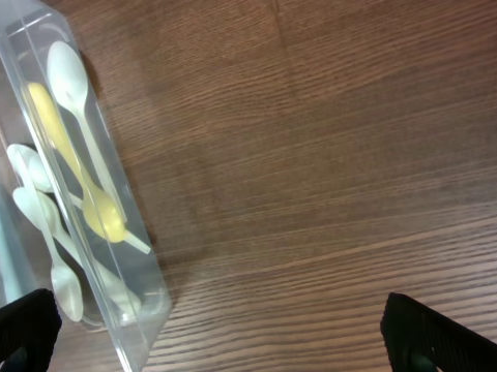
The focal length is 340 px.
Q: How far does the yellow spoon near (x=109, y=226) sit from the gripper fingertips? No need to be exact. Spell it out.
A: twenty-two centimetres
